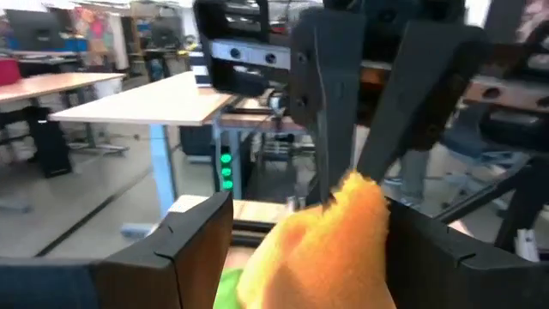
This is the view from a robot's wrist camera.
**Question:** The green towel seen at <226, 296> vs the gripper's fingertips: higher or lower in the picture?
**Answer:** lower

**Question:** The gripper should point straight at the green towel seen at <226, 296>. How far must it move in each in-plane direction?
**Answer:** left: 9.6 cm; down: 32.6 cm

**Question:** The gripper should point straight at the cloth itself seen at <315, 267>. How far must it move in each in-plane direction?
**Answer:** right: 0.1 cm; down: 0.2 cm

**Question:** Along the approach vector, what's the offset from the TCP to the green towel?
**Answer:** 26.2 cm

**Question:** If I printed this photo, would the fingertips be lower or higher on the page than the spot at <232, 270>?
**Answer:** higher

